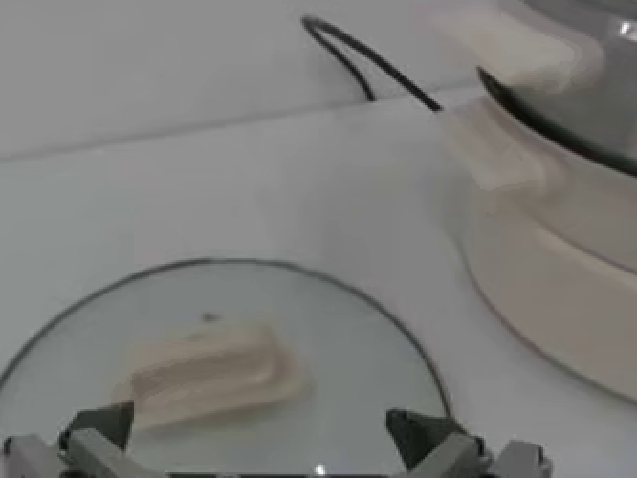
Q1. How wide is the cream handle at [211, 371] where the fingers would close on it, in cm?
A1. 4.8 cm

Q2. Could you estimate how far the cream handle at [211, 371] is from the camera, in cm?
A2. 34.4 cm

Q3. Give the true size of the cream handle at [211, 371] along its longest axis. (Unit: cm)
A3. 10.2 cm

